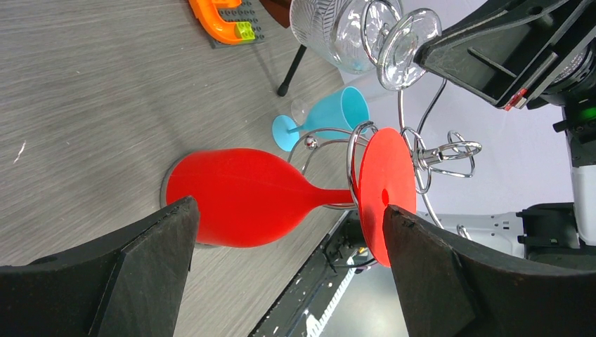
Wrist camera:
Point (x=344, y=18) or point (x=342, y=248): which one is farther away from the camera? Point (x=342, y=248)
what is distance between point (x=540, y=24) and point (x=367, y=300) Approximately 66.0 centimeters
Point (x=308, y=25) and point (x=367, y=300): which is further from the camera? Point (x=367, y=300)
Need depth of point (x=382, y=49) from the camera. Approximately 19.4 centimeters
